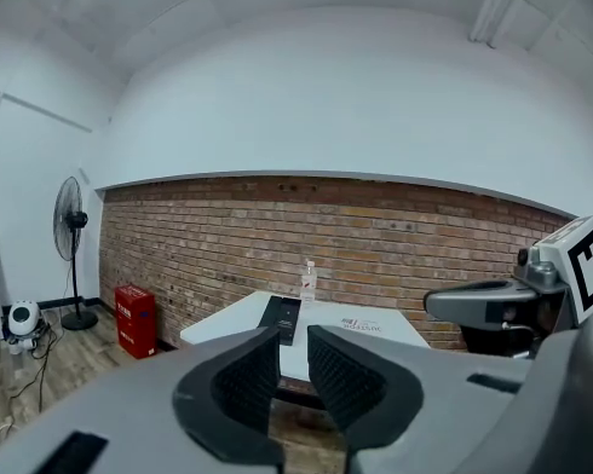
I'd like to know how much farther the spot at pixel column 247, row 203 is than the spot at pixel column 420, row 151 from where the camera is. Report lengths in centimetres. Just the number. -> 35.5
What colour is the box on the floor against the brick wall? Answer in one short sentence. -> The box is red.
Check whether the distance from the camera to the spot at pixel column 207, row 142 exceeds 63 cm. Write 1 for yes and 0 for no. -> 1
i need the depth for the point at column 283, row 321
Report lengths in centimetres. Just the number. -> 56.8
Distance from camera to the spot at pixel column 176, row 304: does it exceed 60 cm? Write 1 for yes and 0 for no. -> 1
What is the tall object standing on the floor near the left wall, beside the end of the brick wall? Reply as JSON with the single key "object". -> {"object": "pedestal fan"}
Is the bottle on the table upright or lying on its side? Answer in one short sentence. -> The bottle is standing upright.
